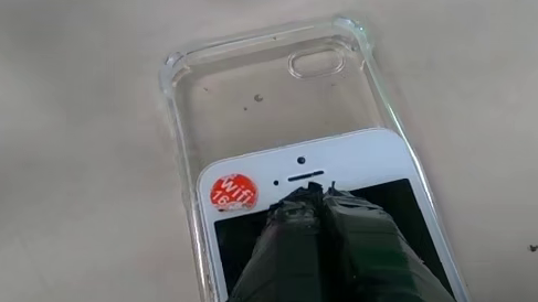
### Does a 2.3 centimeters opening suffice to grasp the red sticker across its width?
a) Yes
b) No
a)

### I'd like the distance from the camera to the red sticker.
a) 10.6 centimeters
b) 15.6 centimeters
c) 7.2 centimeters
a)

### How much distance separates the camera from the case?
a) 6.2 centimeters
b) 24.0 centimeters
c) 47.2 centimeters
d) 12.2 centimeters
d)

